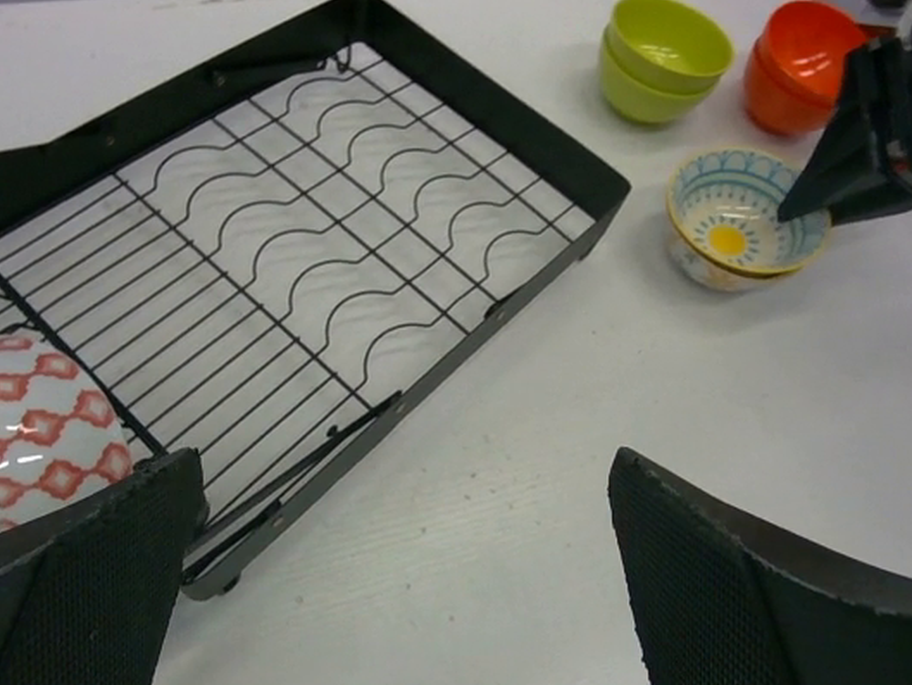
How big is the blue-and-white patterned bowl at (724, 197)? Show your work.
Physical size: about 12.7 cm
Edges: (674, 174), (820, 247)
Apparent size = sqrt((820 - 674)^2 + (247 - 174)^2) = 163 px
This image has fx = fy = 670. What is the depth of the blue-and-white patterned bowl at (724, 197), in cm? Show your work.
Distance from the camera = focal length * physical size / apparent size = 670 * 12.7 / 163 = 52.2 cm
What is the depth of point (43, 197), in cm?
45.2
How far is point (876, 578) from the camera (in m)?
0.08
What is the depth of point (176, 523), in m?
0.14
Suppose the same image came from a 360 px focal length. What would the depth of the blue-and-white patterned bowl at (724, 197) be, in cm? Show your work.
Distance from the camera = focal length * physical size / apparent size = 360 * 12.7 / 163 = 28.0 cm
